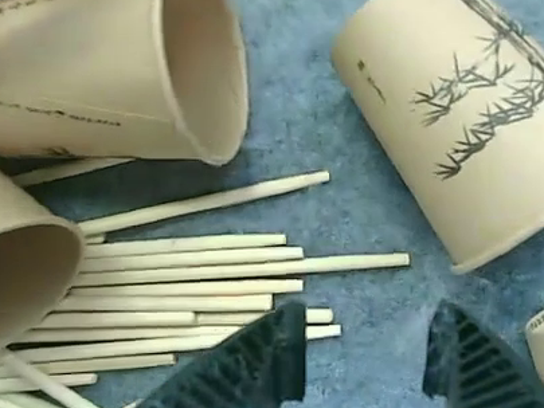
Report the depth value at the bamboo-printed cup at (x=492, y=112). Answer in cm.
Roughly 17.0cm.
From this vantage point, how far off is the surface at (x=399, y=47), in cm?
Roughly 18.2cm.
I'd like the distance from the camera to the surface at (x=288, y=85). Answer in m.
Roughly 0.243m.
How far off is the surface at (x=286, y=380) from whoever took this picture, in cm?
Roughly 11.6cm.
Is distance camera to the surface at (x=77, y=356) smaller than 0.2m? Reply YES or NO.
NO.
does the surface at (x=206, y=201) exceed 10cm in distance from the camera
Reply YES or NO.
YES.
